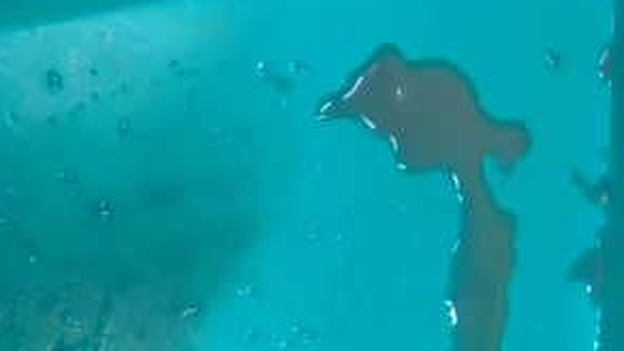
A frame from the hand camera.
the puddle at pixel (x=466, y=245) depth: 234mm
real distance the puddle at pixel (x=466, y=245) to pixel (x=71, y=28): 142mm
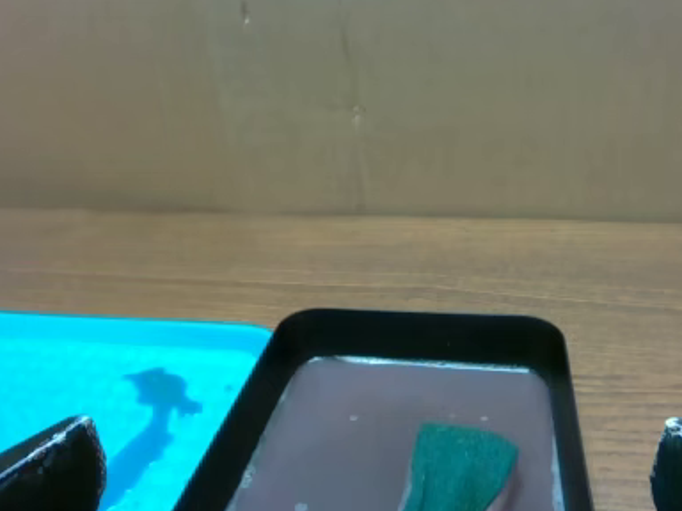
the cardboard wall at pixel (x=380, y=64) depth: 564mm
real distance the cardboard wall at pixel (x=380, y=64) to pixel (x=672, y=463): 526mm
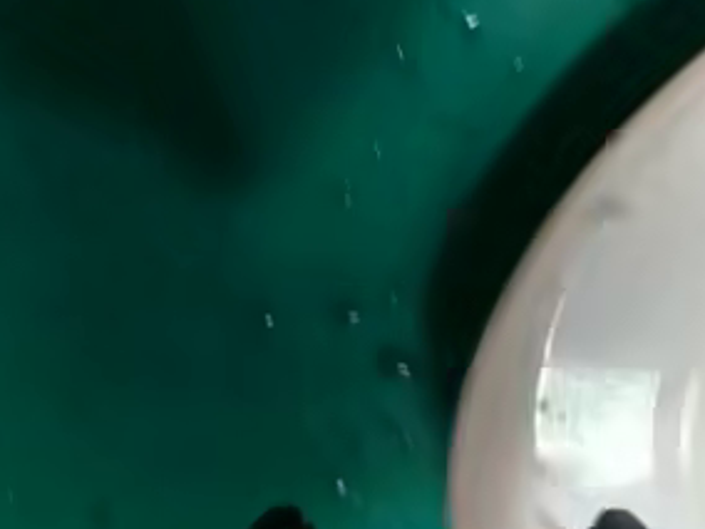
the tray at pixel (x=26, y=185) depth: 126mm
real distance pixel (x=244, y=28) to the tray at pixel (x=26, y=185): 41mm
